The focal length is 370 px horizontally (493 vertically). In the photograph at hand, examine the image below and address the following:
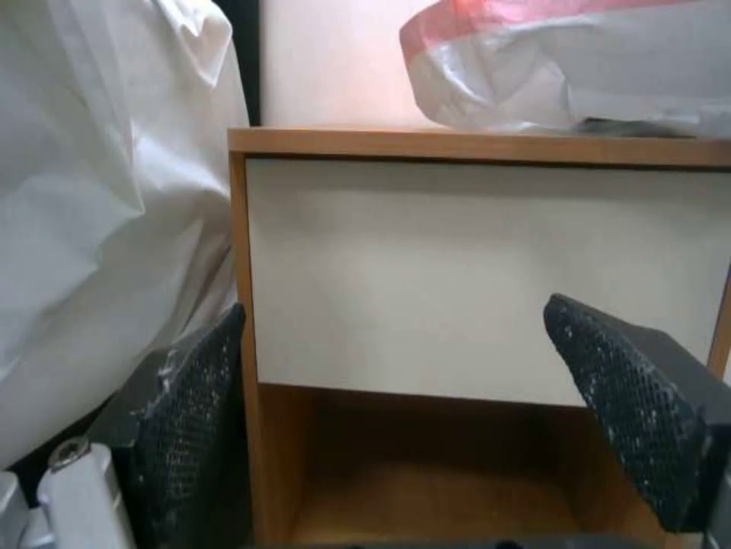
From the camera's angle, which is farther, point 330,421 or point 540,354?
point 330,421

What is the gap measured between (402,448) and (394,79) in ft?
1.440

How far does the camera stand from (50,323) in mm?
209

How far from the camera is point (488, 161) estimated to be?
10.93 inches

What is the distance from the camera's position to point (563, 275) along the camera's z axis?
0.295 m

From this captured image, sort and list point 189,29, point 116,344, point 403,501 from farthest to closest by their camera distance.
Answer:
point 403,501 → point 189,29 → point 116,344

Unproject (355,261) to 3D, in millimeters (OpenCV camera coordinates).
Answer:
(-8, -11, 306)

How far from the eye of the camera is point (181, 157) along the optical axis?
0.333 meters

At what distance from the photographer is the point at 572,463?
0.525 m

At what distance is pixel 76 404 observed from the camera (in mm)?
229

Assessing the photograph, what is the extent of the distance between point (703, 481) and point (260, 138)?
0.894 feet

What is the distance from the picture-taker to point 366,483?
1.814 feet

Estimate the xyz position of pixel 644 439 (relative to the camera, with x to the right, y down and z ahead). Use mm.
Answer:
(65, 28, 85)

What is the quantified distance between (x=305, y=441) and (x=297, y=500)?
0.212ft

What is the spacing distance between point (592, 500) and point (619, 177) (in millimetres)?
350

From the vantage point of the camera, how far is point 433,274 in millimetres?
304

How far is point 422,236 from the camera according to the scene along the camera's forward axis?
296 mm

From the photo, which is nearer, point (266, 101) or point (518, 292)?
point (518, 292)

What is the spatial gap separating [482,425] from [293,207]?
1.653ft

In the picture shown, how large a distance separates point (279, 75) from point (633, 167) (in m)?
0.486

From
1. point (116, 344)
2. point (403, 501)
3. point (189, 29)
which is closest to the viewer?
point (116, 344)

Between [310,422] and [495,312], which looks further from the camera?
[310,422]

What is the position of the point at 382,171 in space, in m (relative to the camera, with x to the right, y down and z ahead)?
(0.014, -0.062, 0.286)
